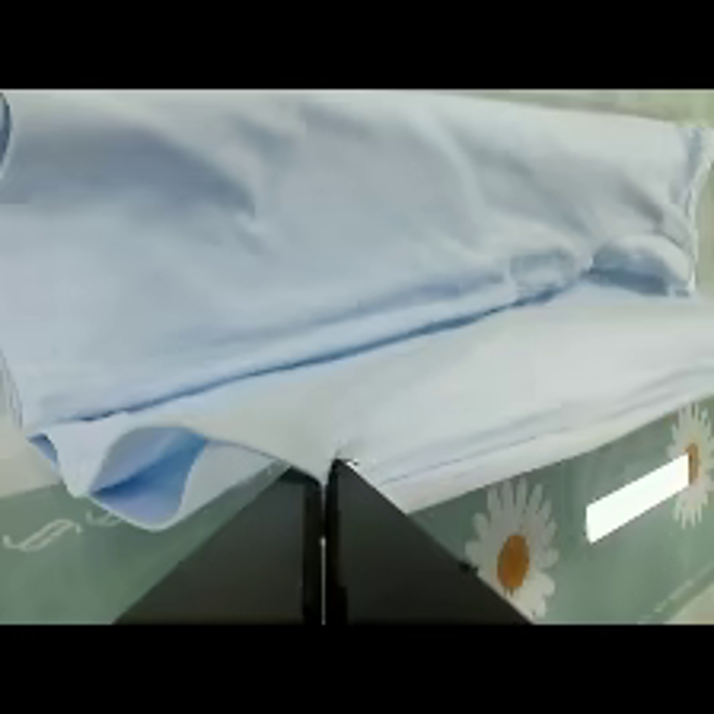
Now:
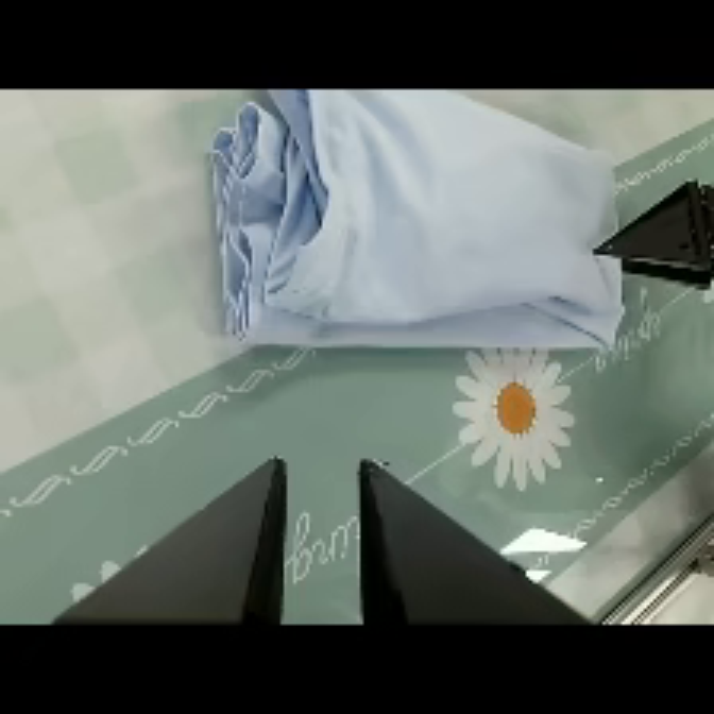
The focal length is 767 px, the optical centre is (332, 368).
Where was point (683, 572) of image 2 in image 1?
out of view
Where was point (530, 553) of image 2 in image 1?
out of view
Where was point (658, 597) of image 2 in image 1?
out of view
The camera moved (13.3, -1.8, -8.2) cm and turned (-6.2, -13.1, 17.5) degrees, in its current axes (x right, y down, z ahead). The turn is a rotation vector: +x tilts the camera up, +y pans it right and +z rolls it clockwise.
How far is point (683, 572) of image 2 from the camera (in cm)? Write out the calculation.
In image 1: out of view, so can't triangulate
Depth ≈ 64.5 cm
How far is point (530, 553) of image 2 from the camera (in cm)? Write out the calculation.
In image 1: out of view, so can't triangulate
Depth ≈ 58.2 cm
